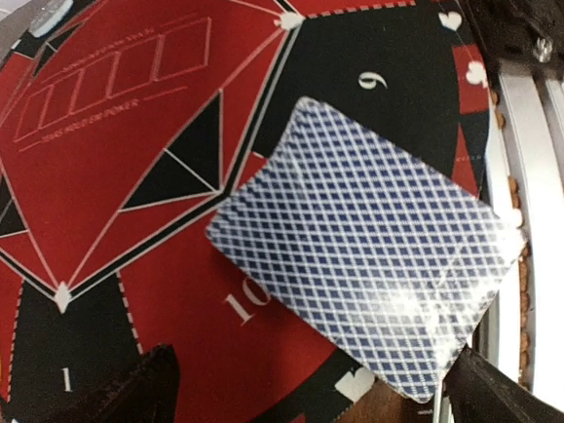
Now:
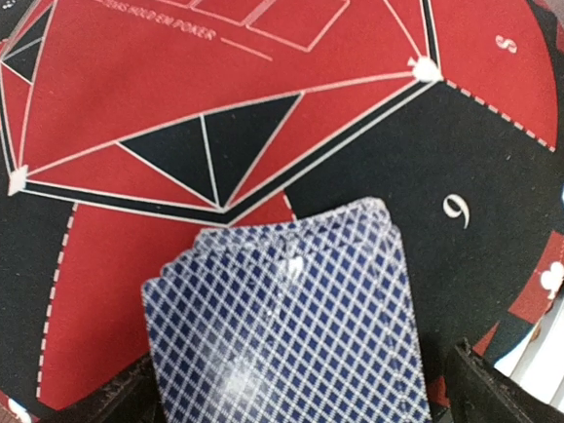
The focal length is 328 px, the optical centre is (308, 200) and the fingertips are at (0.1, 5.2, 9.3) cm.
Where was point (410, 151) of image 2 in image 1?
[314, 70]
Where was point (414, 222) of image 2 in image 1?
[349, 105]
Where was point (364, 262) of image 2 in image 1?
[335, 133]
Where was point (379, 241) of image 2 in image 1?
[329, 112]
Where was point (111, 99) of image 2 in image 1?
[94, 190]
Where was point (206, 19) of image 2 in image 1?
[125, 96]
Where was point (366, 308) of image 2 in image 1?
[360, 154]
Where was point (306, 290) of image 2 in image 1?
[312, 169]
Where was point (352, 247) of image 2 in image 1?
[319, 131]
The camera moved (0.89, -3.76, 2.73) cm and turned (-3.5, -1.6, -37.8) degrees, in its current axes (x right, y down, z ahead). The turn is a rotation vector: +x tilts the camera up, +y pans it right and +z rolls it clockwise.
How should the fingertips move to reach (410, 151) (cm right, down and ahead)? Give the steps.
Match in image 1: (314, 70)
Lens distortion: small
Corrected for the turn = (314, 70) rotated by (3.5, 1.6, 37.8) degrees = (410, 82)
Shift in y = 82 - 151 = -69 px
Pixels from centre = 82 - 200 = -118 px
Depth = (focal length * move down - pixels from centre * move ahead) / shift = (328 * (-3.76) - (-118) * 2.73) / (-69) = (-1233.28 - (-322.14)) / (-69) = -911.14 / (-69) = 13.2 cm
Right of the camera ≈ 4.3 cm
Down from the camera ≈ -2.0 cm
Offset = (right, down, depth) - fingertips = (4.3, -2.0, 13.2) - (0.1, 5.2, 9.3) = (4.2, -7.2, 3.9) cm
Would the fingertips close on that exact spot? no
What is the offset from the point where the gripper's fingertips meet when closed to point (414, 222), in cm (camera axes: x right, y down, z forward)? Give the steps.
Match in image 1: (349, 105)
Lens distortion: small
Corrected for the turn = (349, 105) rotated by (3.5, 1.6, 37.8) degrees = (416, 133)
Shift in y = 133 - 222 = -89 px
Pixels from centre = 133 - 200 = -67 px
Depth = (focal length * move down - pixels from centre * move ahead) / shift = (328 * (-3.76) - (-67) * 2.73) / (-89) = (-1233.28 - (-182.91)) / (-89) = -1050.37 / (-89) = 11.8 cm
Right of the camera = (x - centre x) * depth / focal length = (414 - 308) * 11.8 / 328 = 3.8 cm
Down from the camera = (y - centre y) * depth / focal length = (222 - 200) * 11.8 / 328 = 0.8 cm
Offset = (right, down, depth) - fingertips = (3.8, 0.8, 11.8) - (0.1, 5.2, 9.3) = (3.7, -4.4, 2.5) cm
Would the fingertips close on that exact spot? no
